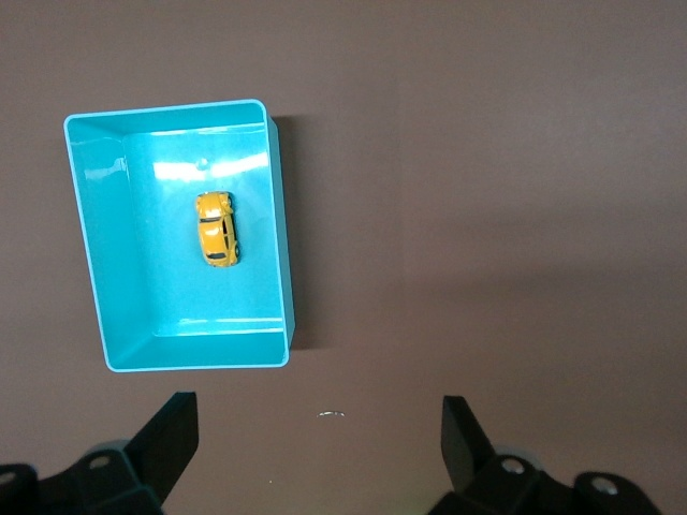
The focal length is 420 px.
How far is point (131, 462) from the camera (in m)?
0.112
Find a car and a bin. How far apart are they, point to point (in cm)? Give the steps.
Car: at (217, 227), depth ~ 55.9 cm
Bin: at (113, 269), depth ~ 54.9 cm
Difference in the image plane ~ 14.7 cm
Depth difference = 55.9 - 54.9 = 1.0 cm
Straight-line distance = sqrt(difference in the image plane**2 + depth difference**2) = sqrt(14.7**2 + 1.0**2) = 14.7 cm
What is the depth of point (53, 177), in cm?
59.3
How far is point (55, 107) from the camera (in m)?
0.574
